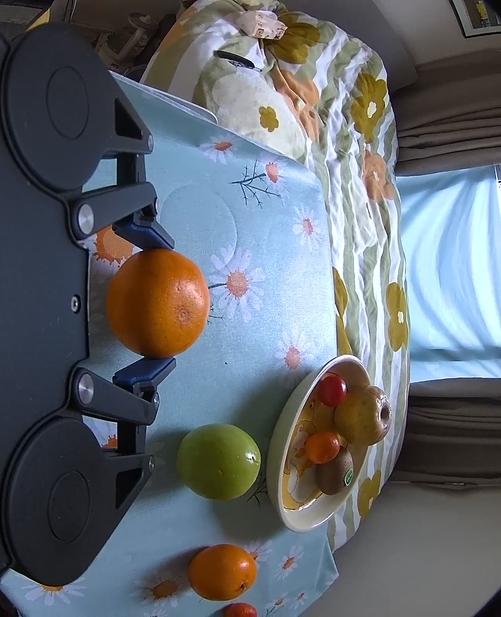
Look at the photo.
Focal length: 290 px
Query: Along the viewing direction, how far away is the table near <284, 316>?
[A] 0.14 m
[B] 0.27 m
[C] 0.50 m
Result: B
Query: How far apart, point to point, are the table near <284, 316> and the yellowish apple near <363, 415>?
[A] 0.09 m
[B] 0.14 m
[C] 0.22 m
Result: B
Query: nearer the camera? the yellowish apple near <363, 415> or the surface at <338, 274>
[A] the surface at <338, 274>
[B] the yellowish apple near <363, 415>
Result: B
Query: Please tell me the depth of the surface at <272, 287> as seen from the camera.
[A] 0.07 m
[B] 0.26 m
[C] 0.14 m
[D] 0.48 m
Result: B
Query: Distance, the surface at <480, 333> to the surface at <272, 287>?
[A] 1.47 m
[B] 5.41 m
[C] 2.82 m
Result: A
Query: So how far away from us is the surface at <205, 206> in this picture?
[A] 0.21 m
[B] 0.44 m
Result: A
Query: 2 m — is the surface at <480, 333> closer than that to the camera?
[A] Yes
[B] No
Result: A
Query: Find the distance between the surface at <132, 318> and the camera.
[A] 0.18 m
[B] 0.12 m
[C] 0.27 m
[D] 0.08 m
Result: B
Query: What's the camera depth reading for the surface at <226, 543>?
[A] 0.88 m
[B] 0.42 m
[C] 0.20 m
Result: C
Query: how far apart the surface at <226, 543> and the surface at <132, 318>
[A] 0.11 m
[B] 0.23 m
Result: B
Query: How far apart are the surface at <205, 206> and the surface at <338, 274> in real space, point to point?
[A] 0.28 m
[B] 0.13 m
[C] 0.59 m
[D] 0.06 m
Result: C
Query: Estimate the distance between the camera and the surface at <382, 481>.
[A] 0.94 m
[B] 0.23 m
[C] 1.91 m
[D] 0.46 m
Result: A
